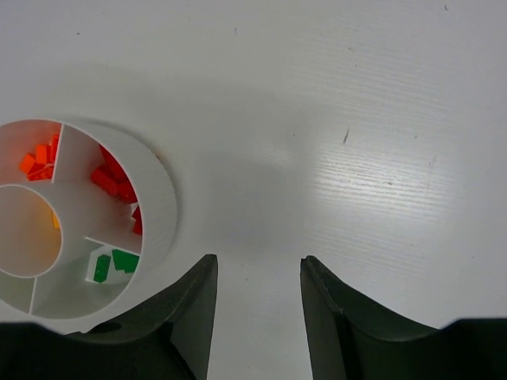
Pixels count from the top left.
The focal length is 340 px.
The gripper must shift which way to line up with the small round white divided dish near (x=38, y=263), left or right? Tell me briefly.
For the small round white divided dish, it's left.
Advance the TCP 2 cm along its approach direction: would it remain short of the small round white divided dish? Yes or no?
yes
